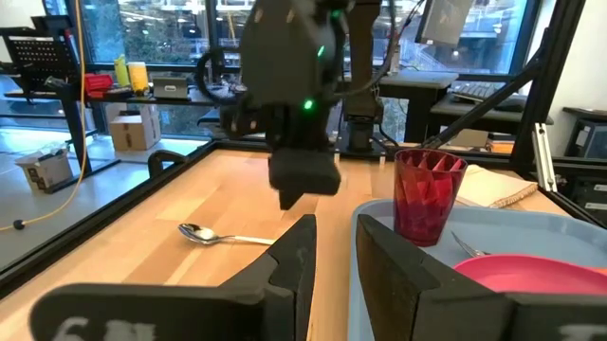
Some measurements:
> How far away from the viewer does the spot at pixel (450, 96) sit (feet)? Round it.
Approx. 4 feet.
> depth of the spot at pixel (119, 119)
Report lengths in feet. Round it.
Approx. 11 feet.
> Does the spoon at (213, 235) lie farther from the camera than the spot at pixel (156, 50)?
No.
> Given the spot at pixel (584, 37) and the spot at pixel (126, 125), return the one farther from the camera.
The spot at pixel (126, 125).
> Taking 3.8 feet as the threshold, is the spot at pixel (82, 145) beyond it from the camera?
Yes.
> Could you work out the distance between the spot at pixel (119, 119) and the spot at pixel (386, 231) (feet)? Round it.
Approx. 13 feet.
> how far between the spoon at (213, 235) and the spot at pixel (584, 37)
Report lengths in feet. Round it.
Approx. 11 feet.
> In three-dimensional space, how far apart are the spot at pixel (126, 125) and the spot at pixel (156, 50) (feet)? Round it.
Approx. 3 feet.
